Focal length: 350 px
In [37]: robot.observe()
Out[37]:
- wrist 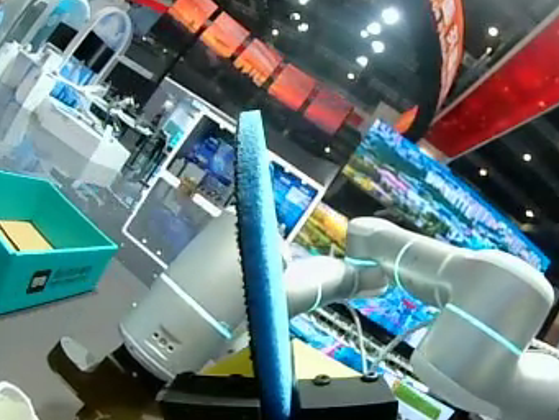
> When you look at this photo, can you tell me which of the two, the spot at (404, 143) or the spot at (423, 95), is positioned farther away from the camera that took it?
the spot at (423, 95)
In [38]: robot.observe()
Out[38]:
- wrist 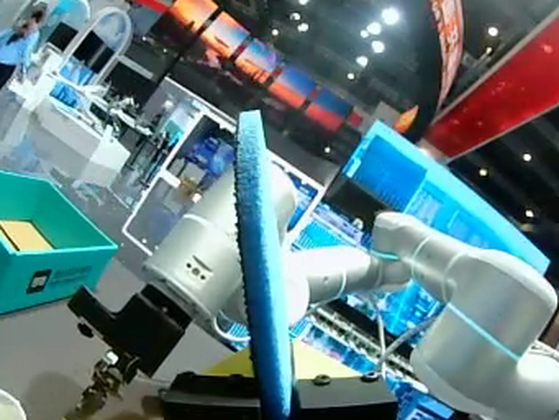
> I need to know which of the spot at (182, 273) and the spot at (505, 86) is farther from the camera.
the spot at (505, 86)
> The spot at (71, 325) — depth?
~0.60 m
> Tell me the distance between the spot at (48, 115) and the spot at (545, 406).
~5.96 m
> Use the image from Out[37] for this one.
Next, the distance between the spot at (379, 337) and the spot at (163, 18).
~7.14 m
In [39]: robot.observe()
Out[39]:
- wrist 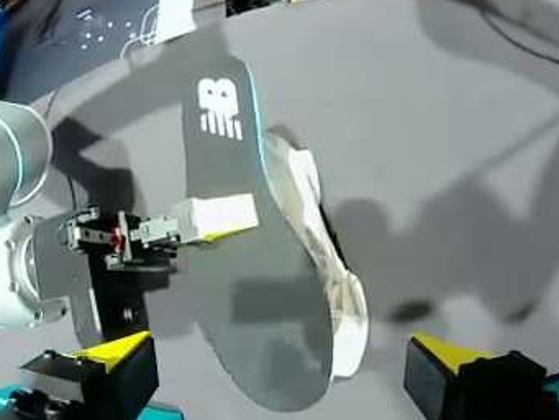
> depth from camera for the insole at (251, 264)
~0.22 m
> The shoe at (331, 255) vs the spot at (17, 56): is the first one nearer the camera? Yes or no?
yes
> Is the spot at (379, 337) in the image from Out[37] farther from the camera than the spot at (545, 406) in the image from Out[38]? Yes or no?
yes
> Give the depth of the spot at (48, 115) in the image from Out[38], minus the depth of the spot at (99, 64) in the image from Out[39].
2.78 m
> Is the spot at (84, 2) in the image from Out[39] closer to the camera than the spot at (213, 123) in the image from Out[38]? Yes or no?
yes
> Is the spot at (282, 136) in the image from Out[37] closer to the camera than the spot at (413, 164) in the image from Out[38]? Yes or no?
no
